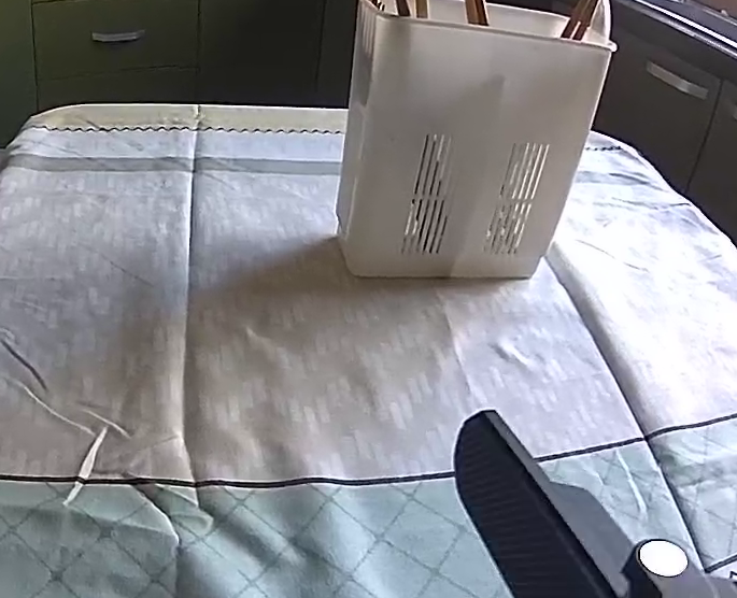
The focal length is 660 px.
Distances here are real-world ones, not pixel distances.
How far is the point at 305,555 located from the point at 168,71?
1766 millimetres

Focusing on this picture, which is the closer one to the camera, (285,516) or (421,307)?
(285,516)

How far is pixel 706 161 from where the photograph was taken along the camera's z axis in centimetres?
97.0

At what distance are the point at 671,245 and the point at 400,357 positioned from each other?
0.295 meters

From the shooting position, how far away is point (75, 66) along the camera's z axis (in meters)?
1.593

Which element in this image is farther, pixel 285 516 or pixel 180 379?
pixel 180 379

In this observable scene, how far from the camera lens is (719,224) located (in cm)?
97.7

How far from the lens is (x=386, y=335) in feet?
1.175

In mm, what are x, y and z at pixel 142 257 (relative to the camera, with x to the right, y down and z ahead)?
(-132, -24, 373)

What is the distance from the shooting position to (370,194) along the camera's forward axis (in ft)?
1.189

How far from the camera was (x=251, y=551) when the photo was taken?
0.797 ft

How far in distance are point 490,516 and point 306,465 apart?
184mm

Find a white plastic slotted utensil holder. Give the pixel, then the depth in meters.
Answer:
(469, 146), 0.353 meters

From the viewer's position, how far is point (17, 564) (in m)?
0.210

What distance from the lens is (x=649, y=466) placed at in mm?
316

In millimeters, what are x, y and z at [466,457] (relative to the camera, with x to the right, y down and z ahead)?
(18, 28, 115)

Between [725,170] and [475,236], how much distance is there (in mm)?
771

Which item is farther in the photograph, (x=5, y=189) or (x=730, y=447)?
(x=5, y=189)
